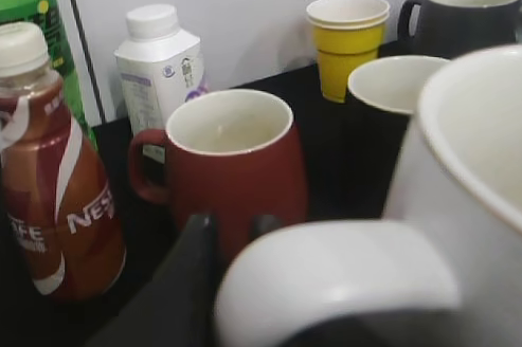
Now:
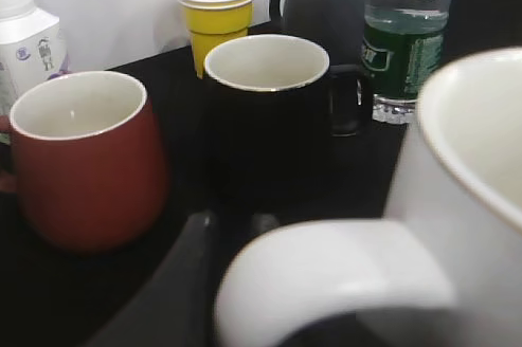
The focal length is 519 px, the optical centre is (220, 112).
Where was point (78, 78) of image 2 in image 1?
[225, 96]
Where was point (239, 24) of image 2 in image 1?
[371, 44]
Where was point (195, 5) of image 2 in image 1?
[326, 25]
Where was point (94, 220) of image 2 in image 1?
[241, 235]
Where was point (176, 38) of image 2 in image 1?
[299, 58]
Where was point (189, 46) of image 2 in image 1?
[313, 65]
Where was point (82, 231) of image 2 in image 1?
[228, 244]
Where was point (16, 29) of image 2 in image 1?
[163, 48]
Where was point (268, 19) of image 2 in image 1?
[395, 38]
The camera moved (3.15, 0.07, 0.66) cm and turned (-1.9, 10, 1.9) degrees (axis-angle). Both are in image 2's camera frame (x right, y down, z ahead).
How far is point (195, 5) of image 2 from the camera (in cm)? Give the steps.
Same point in image 1: (326, 25)
Lens distortion: small
With the camera's turn undone = (326, 25) rotated by (1.9, -10, -1.9) degrees = (231, 7)
Disparity in x = 231 - 195 = 36 px
Pixels from centre = 231 - 220 = 11 px
Depth = (focal length * move right - pixels from centre * move ahead) / disparity = (519 * 3.15 - 11 * 0.66) / 36 = (1634.85 - 7.26) / 36 = 1627.59 / 36 = 45.2 cm
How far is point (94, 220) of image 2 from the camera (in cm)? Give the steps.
Same point in image 1: (241, 235)
Lens distortion: small
With the camera's turn undone = (241, 235) rotated by (1.9, -10, -1.9) degrees = (154, 219)
Disparity in x = 154 - 94 = 60 px
Pixels from centre = 154 - 220 = -66 px
Depth = (focal length * move right - pixels from centre * move ahead) / disparity = (519 * 3.15 - (-66) * 0.66) / 60 = (1634.85 - (-43.56)) / 60 = 1678.41 / 60 = 28.0 cm
